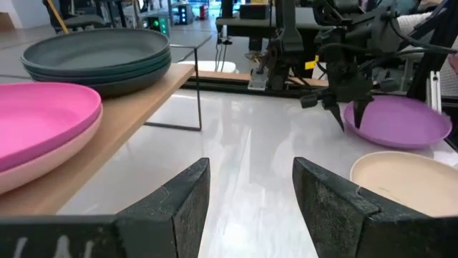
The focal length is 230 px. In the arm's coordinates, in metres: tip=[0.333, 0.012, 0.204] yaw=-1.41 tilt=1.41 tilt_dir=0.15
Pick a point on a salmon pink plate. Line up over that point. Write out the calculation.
Salmon pink plate: at (43, 168)
Where the gripper would land: below the image
Gap right in the image ≈ -0.145 m
Gap up in the image ≈ 0.044 m
Image right, in the arm's axes = (cos(yaw), sin(yaw)) = (cos(-1.41), sin(-1.41)) = (0.160, -0.987)
Image up, in the arm's axes = (-sin(yaw), cos(yaw)) = (0.987, 0.160)
Move = gap right × image right + gap up × image up = -0.145 × (0.160, -0.987) + 0.044 × (0.987, 0.160) = (0.020, 0.150) m
Goal = tip + move = (0.333, 0.012) + (0.020, 0.150) = (0.353, 0.162) m
Length of the move = √(0.020² + 0.150²) = 0.151 m
Lined up to begin with (within 0.02 m)? 0.151 ≥ 0.02, so no
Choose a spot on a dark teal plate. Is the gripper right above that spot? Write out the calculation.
Dark teal plate: at (115, 69)
Where the gripper would land: below the image
Gap right in the image ≈ -0.149 m
Gap up in the image ≈ 0.192 m
Image right, in the arm's axes = (cos(yaw), sin(yaw)) = (cos(-1.41), sin(-1.41)) = (0.160, -0.987)
Image up, in the arm's axes = (-sin(yaw), cos(yaw)) = (0.987, 0.160)
Move = gap right × image right + gap up × image up = -0.149 × (0.160, -0.987) + 0.192 × (0.987, 0.160) = (0.166, 0.178) m
Goal = tip + move = (0.333, 0.012) + (0.166, 0.178) = (0.499, 0.190) m
Length of the move = √(0.166² + 0.178²) = 0.243 m
Lined up (within 0.02 m)? 0.243 ≥ 0.02, so no
